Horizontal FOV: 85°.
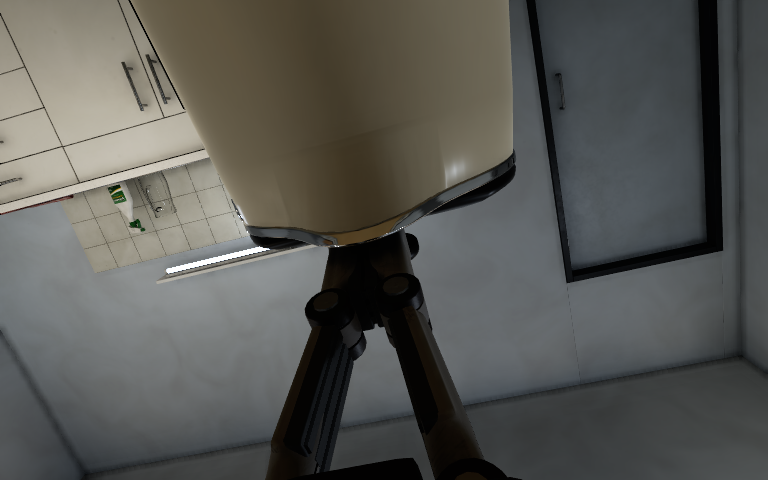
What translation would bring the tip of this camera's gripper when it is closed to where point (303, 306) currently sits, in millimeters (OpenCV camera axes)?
(-457, 373, 2290)

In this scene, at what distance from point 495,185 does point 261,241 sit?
0.286 feet

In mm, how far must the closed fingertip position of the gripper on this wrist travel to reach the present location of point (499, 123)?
67

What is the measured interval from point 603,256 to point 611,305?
27.7cm

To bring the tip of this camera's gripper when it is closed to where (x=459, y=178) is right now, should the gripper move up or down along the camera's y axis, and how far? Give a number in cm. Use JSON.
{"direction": "up", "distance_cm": 2.8}

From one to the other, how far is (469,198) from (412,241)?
39 millimetres

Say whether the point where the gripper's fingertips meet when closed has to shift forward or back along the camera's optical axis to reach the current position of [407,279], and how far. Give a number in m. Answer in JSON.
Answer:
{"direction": "back", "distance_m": 0.025}

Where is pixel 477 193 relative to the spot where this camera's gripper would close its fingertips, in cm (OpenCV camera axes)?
(3.6, -2.4, 1.6)

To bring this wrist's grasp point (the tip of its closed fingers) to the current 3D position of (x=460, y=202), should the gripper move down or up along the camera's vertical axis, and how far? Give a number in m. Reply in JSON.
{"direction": "up", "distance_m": 0.021}

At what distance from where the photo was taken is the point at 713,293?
7.504 feet

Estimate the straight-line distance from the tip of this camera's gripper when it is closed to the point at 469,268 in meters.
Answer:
2.231

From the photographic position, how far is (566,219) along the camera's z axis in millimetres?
2267

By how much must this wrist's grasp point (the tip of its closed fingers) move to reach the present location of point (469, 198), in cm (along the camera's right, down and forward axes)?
(3.4, -2.3, 1.6)

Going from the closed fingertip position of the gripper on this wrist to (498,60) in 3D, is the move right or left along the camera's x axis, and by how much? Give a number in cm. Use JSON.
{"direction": "right", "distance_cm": 4.2}

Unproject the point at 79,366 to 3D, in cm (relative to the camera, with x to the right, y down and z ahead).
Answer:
(-188.4, 78.3, 261.2)

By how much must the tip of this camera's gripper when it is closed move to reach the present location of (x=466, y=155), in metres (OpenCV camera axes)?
(0.031, -0.035, 0.006)

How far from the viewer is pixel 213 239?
2.311m

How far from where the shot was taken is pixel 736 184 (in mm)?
2109

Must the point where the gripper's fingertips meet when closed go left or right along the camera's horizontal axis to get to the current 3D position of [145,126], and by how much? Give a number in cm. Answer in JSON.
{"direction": "left", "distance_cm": 88.4}

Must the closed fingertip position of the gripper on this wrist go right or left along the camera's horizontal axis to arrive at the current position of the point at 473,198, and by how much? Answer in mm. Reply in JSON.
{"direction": "right", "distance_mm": 35}
